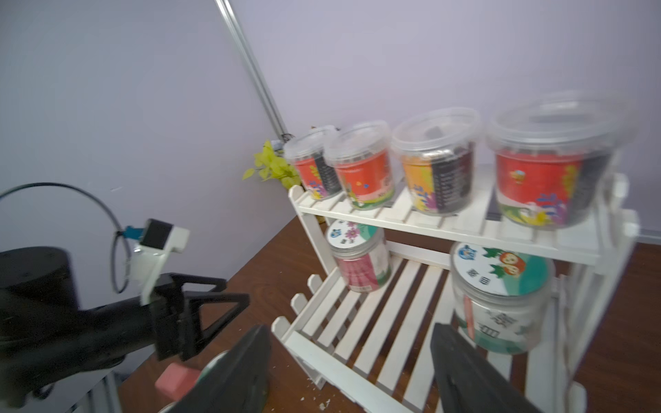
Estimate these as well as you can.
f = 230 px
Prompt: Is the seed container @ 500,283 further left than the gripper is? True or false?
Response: False.

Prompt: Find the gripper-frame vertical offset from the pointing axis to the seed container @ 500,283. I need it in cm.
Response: 6 down

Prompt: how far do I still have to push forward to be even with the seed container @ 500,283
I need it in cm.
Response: 10

